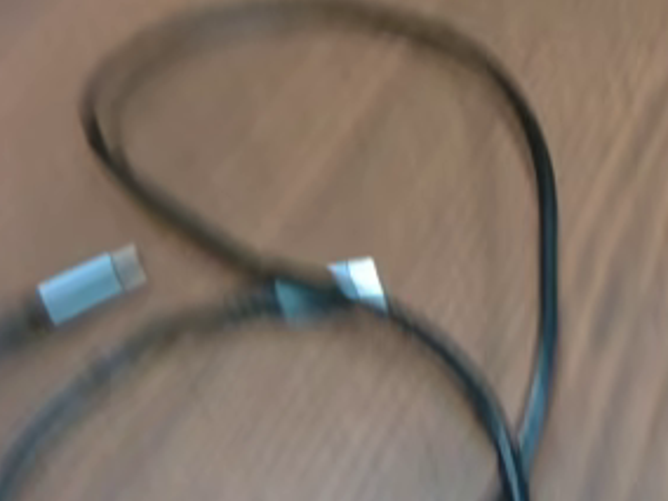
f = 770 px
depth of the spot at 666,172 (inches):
9
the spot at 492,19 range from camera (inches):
11
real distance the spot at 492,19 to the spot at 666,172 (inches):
4
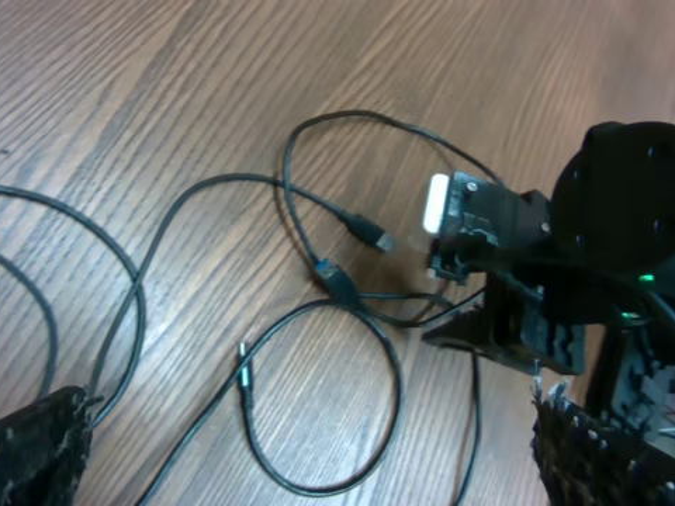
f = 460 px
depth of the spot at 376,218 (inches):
15
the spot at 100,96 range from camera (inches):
11
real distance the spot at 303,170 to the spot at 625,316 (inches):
9
